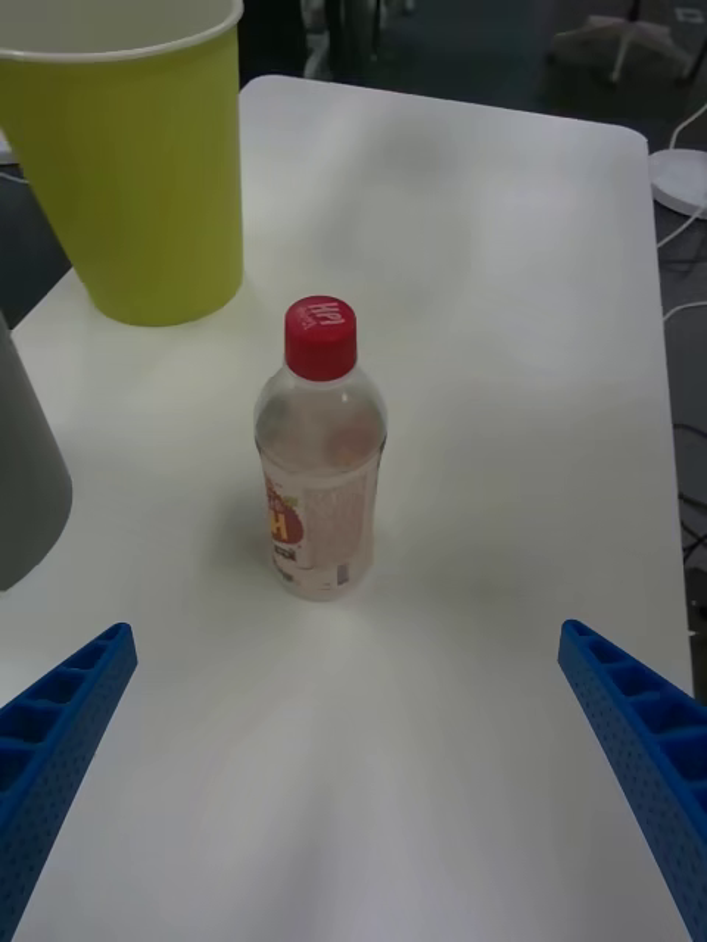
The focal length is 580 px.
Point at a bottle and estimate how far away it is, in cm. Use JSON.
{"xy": [318, 458], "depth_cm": 27.3}
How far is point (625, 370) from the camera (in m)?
0.54
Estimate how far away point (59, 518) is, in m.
0.41
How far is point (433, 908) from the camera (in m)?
0.29
